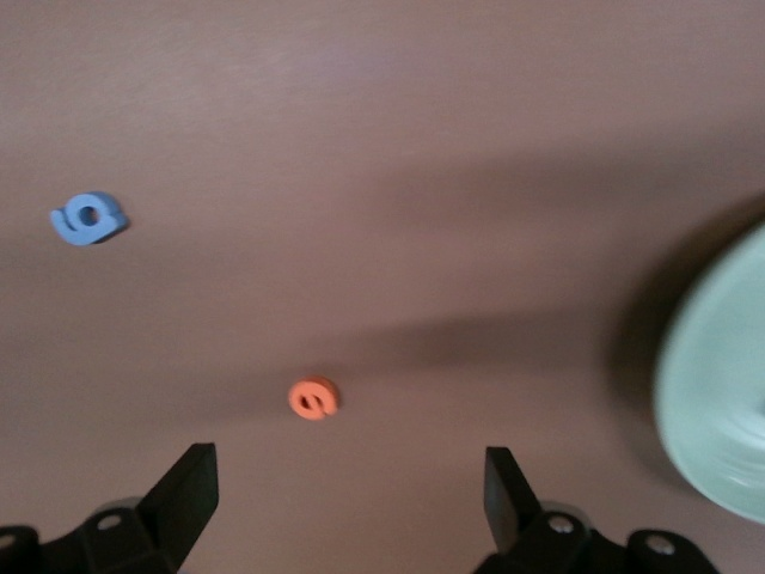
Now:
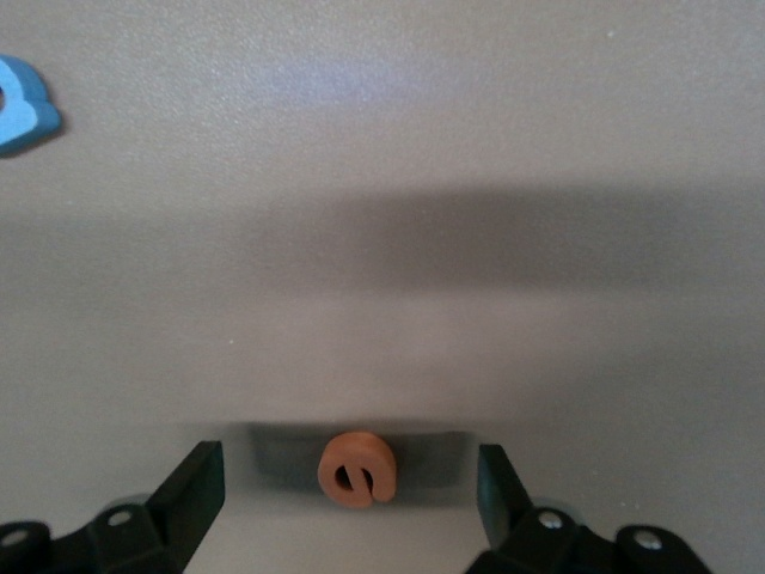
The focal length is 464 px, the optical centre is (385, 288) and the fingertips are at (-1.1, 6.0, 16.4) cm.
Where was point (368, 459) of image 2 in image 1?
[319, 392]
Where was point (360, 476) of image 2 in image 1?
[314, 401]
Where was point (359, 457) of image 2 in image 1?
[313, 391]
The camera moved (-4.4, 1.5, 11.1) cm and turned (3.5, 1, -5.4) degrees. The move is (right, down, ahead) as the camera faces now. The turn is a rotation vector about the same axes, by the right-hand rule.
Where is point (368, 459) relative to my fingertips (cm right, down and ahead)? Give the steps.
In image 1: (319, 392)
Lens distortion: small
Corrected for the turn = (319, 392) rotated by (-3.5, -1, 5.4) degrees = (299, 415)
Shift in x = 299 - 368 = -69 px
Pixels from centre = 299 - 385 = -86 px
Depth = (focal length * move right - pixels from centre * move ahead) / shift = (464 * (-4.4) - (-86) * 11.1) / (-69) = (-2041.6 - (-954.6)) / (-69) = -1087 / (-69) = 15.8 cm
Right of the camera = (x - centre x) * depth / focal length = (368 - 385) * 15.8 / 464 = -0.6 cm
Down from the camera = (y - centre y) * depth / focal length = (459 - 288) * 15.8 / 464 = 5.8 cm
From the fingertips = (right, down, depth) - fingertips = (-0.6, 5.8, 15.8) - (-1.1, 6.0, 16.4) = (0.5, -0.2, -0.6) cm
Between the fingers? yes
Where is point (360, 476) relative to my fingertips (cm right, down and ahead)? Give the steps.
In image 1: (314, 401)
Lens distortion: small
Corrected for the turn = (314, 401) rotated by (-3.5, -1, 5.4) degrees = (293, 424)
Shift in x = 293 - 360 = -67 px
Pixels from centre = 293 - 385 = -92 px
Depth = (focal length * move right - pixels from centre * move ahead) / shift = (464 * (-4.4) - (-92) * 11.1) / (-67) = (-2041.6 - (-1021.2)) / (-67) = -1020.4 / (-67) = 15.2 cm
Right of the camera = (x - centre x) * depth / focal length = (360 - 385) * 15.2 / 464 = -0.8 cm
Down from the camera = (y - centre y) * depth / focal length = (476 - 288) * 15.2 / 464 = 6.2 cm
From the fingertips = (right, down, depth) - fingertips = (-0.8, 6.2, 15.2) - (-1.1, 6.0, 16.4) = (0.3, 0.2, -1.2) cm
Between the fingers? yes
